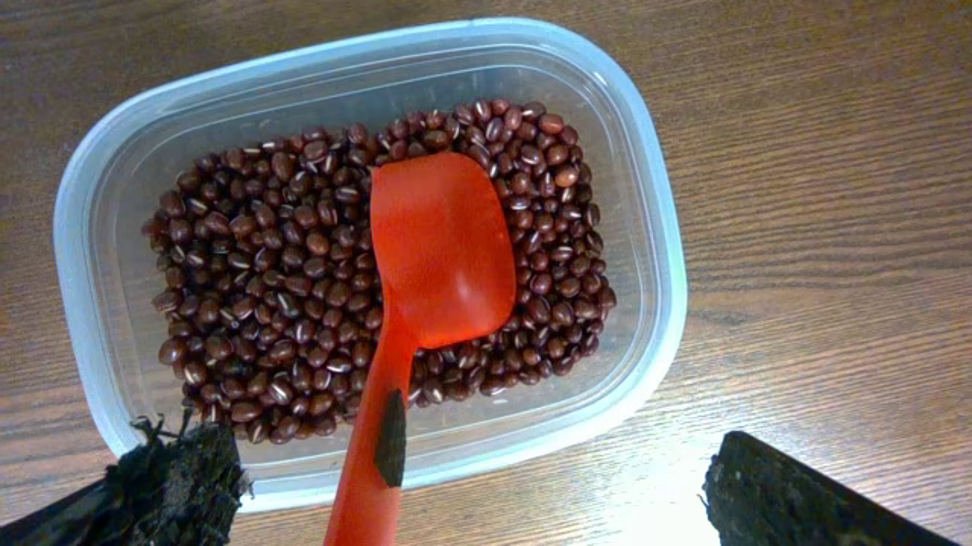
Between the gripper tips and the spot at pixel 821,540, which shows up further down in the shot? the spot at pixel 821,540
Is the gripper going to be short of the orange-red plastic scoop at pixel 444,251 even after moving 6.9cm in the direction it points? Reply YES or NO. NO
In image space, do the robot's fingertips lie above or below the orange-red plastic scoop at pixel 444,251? below
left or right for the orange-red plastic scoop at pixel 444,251 left
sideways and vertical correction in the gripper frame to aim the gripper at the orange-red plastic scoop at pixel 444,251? 1.0cm to the left / 2.1cm up
